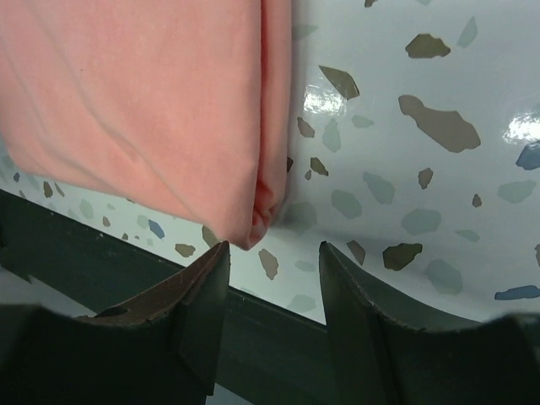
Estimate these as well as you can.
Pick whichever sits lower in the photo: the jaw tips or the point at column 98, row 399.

The point at column 98, row 399.

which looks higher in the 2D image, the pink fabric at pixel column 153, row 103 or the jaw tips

The pink fabric at pixel column 153, row 103.

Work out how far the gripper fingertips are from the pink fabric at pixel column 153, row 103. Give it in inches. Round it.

3 inches.

